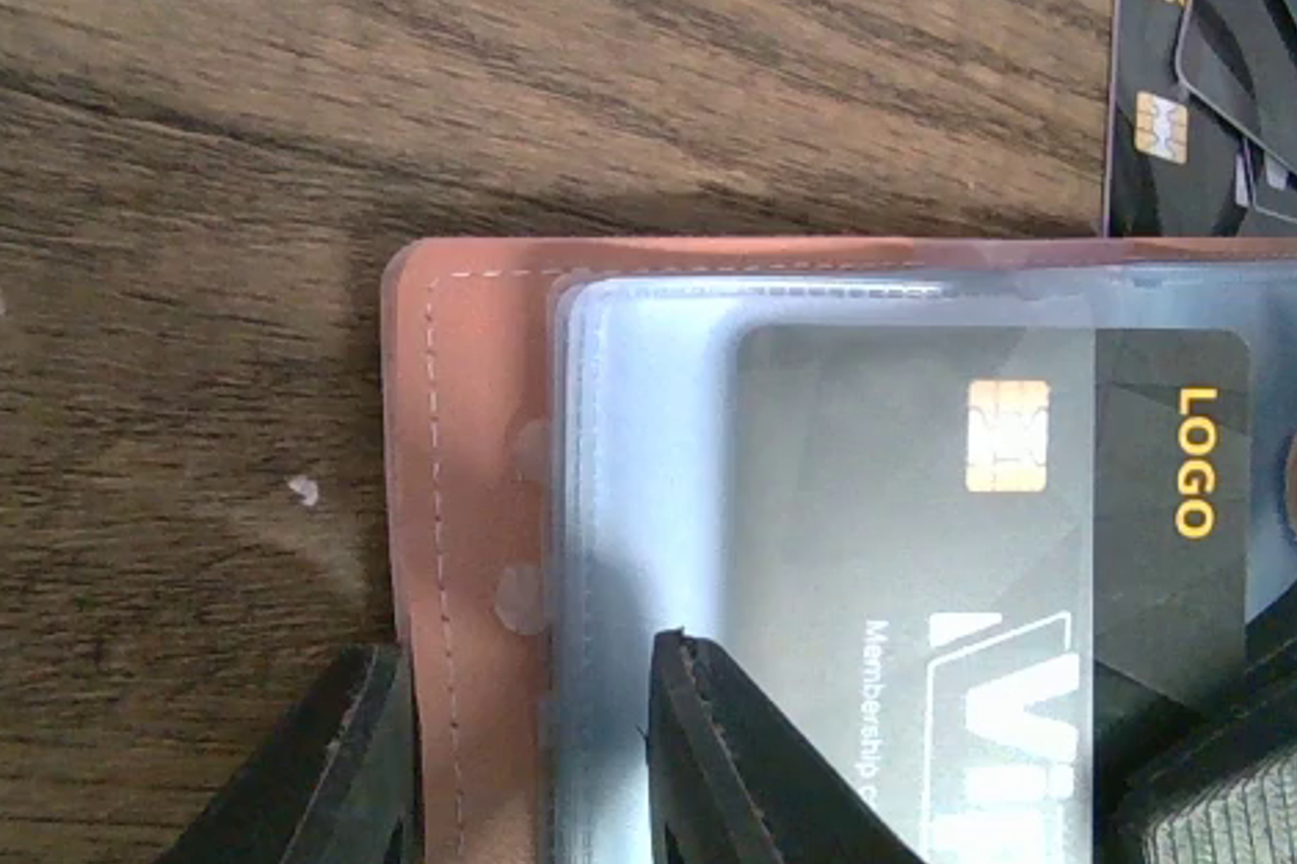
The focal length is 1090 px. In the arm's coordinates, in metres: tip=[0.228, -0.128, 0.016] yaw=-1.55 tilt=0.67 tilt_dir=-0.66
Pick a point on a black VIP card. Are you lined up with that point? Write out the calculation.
Black VIP card: at (1243, 67)
Where the gripper would land, going straight down: (508, 692)
Offset right in the picture ≈ 0.120 m
Offset up in the picture ≈ 0.075 m
Picture right, in the arm's axes = (cos(yaw), sin(yaw)) = (cos(-1.55), sin(-1.55)) = (0.021, -1.000)
Picture up, in the arm's axes = (-sin(yaw), cos(yaw)) = (1.000, 0.021)
Move = offset right * picture right + offset up * picture up = 0.120 * (0.021, -1.000) + 0.075 * (1.000, 0.021) = (0.078, -0.118) m
Target = tip + move = (0.228, -0.128) + (0.078, -0.118) = (0.306, -0.246) m
Distance to move = sqrt(0.078^2 + (-0.118)^2) = 0.141 m
Lined up (within 0.02 m)? 0.141 >= 0.02, so no
